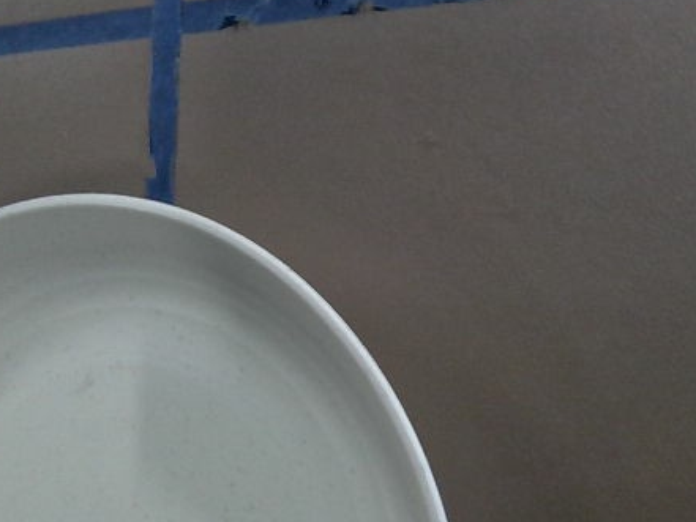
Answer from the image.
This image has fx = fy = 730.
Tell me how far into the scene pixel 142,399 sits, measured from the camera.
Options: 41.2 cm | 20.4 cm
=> 20.4 cm
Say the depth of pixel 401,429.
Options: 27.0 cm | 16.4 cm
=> 16.4 cm
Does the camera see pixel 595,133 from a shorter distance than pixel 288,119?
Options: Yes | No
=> Yes
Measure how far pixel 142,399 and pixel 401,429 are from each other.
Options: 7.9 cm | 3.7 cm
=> 7.9 cm
